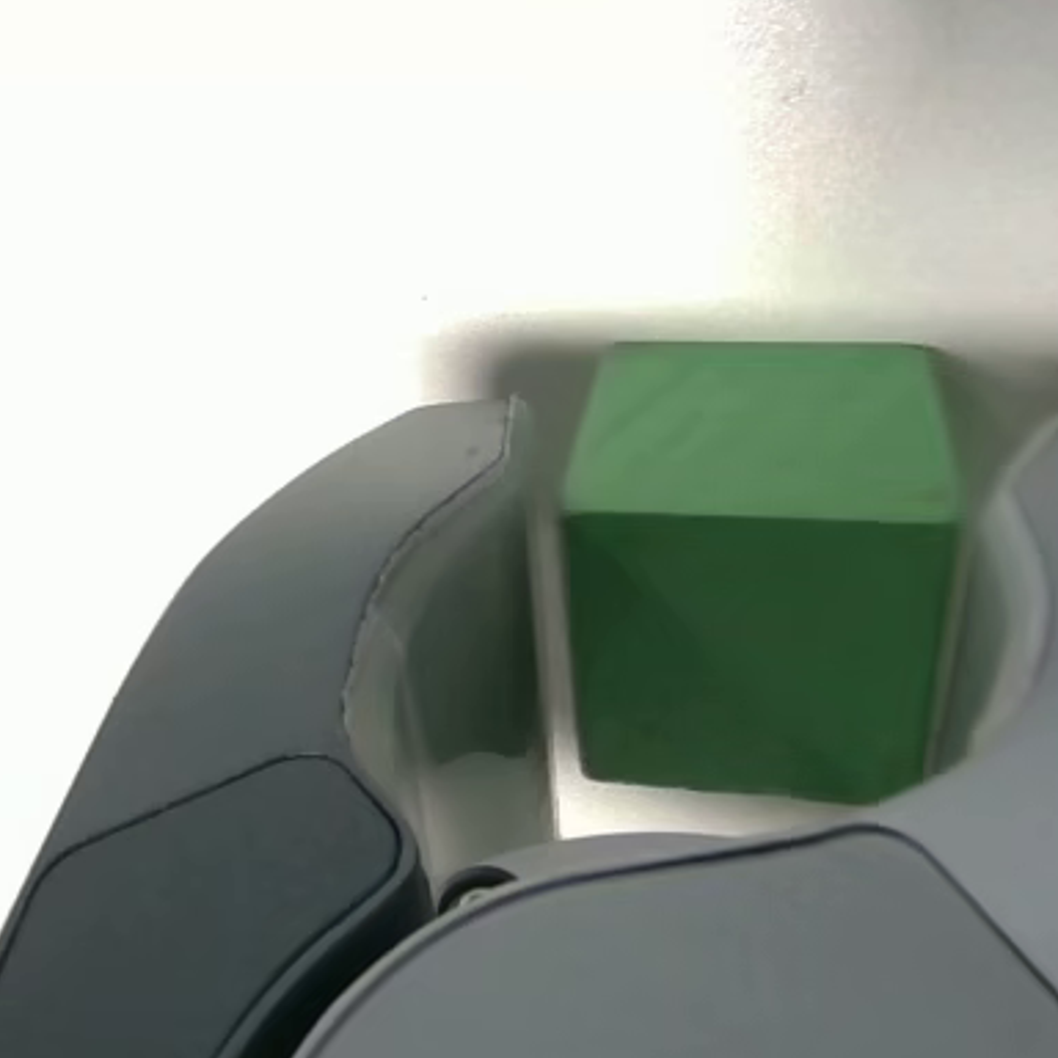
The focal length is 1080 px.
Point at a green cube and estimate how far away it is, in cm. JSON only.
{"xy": [761, 494], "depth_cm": 10.8}
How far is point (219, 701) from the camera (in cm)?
8.1
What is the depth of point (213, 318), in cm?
15.4
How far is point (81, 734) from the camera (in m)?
0.21
